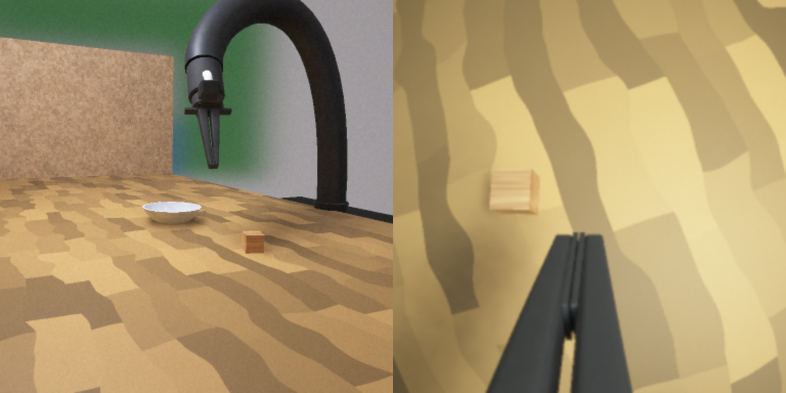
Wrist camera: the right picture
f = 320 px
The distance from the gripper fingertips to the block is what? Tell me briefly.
Something like 12.7 cm.
